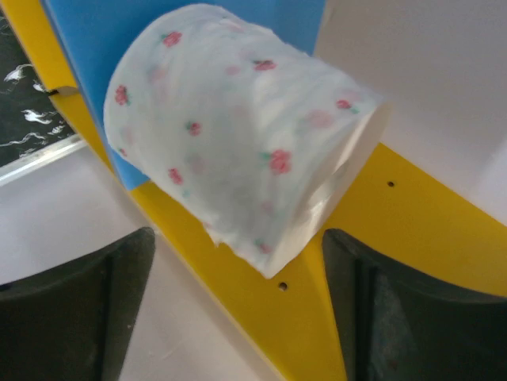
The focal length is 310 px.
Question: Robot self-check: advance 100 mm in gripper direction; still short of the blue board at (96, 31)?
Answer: no

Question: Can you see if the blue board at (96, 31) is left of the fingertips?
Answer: yes

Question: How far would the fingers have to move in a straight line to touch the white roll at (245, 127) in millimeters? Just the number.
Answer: 52

